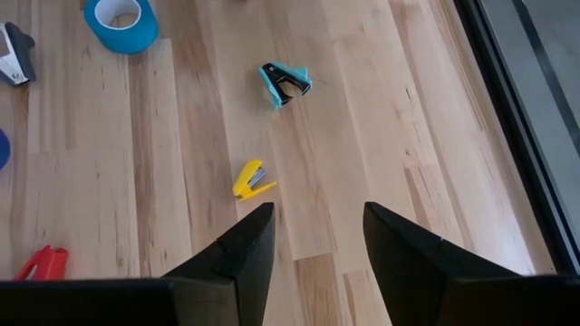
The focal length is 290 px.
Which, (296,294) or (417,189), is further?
(417,189)

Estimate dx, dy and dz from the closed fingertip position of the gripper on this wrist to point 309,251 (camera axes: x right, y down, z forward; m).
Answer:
(0.003, 0.065, 0.169)

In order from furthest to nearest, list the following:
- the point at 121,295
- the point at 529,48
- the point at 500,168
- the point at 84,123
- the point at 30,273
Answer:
the point at 529,48 → the point at 500,168 → the point at 84,123 → the point at 30,273 → the point at 121,295

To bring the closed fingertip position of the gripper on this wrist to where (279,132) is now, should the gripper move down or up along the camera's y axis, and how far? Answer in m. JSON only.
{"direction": "up", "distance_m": 0.051}

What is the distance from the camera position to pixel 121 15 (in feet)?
1.021

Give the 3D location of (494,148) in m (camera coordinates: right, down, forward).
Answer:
(0.231, -0.018, 0.339)

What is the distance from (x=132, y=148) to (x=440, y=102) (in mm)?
338

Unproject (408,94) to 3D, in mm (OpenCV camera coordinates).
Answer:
(131, -81, 341)

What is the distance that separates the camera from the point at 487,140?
0.341 metres

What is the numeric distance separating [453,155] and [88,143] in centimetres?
37.7

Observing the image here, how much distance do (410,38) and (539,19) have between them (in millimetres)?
1850

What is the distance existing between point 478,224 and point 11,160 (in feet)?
1.501

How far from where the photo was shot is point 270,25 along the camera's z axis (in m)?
0.338

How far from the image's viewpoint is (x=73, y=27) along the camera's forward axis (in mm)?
301

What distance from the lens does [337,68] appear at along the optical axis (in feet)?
1.104

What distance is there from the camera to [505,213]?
1.047 ft

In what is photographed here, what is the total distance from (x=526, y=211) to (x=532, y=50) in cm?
170.9

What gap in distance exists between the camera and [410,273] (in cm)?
7.3

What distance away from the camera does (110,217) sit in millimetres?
260

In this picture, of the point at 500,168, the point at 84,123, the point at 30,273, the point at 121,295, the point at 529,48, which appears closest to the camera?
the point at 121,295

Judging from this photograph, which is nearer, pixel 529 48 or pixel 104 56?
pixel 104 56

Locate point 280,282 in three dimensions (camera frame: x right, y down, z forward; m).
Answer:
(-0.014, 0.108, 0.267)

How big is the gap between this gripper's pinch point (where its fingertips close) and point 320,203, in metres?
0.185

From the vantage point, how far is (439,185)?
1.038ft

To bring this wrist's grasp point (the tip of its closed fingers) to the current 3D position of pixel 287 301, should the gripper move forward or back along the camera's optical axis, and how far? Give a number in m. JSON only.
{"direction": "forward", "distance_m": 0.155}

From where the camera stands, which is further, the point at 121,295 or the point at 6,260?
the point at 6,260

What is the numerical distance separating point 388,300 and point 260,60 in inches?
11.51
